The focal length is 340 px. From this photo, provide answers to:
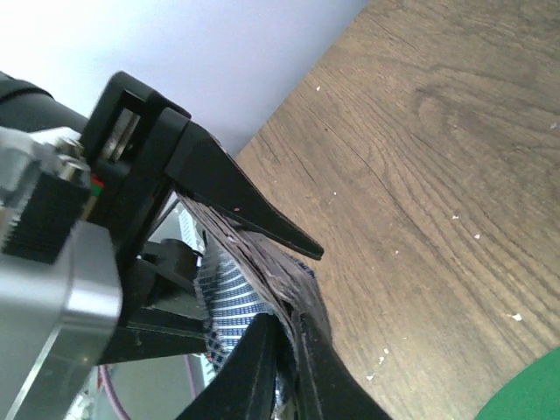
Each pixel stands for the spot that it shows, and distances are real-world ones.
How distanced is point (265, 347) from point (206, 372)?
0.448m

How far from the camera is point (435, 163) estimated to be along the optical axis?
33.9 cm

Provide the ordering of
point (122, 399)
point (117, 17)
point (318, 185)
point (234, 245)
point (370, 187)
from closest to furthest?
1. point (234, 245)
2. point (370, 187)
3. point (318, 185)
4. point (117, 17)
5. point (122, 399)

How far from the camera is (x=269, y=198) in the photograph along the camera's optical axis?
1.665ft

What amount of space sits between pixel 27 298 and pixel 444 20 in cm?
47.4

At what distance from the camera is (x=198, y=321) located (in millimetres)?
141

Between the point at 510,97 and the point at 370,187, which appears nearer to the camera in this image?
the point at 510,97

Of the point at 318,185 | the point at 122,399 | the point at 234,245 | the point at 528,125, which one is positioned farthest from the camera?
the point at 122,399

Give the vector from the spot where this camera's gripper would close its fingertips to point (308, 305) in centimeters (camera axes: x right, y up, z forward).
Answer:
(0.7, 0.7, 0.3)

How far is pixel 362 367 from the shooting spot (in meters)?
0.319

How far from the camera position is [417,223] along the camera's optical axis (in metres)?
0.330

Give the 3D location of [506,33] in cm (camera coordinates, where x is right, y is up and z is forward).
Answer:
(22.5, 17.4, 33.4)

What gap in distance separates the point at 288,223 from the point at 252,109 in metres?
0.548

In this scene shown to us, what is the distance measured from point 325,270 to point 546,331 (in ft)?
0.670

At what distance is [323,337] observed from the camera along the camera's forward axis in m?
0.077

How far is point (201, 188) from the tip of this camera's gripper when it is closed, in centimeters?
5.5

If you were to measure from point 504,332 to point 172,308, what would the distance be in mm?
240

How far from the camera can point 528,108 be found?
0.968ft

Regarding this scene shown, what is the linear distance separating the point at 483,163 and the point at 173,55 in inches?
18.50

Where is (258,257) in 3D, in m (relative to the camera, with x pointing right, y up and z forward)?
(-0.006, -0.015, 0.106)

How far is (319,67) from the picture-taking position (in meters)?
0.533

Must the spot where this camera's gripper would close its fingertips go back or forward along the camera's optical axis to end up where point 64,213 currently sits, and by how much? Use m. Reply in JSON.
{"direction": "back", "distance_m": 0.036}

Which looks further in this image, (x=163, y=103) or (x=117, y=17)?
(x=117, y=17)

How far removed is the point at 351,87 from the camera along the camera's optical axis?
1.522ft

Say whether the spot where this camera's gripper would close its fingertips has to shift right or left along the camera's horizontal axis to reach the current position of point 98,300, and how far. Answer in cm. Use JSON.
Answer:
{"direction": "left", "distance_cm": 3.4}

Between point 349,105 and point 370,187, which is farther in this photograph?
point 349,105

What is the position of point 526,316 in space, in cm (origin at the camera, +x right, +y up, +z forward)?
(18.1, -7.8, 24.6)
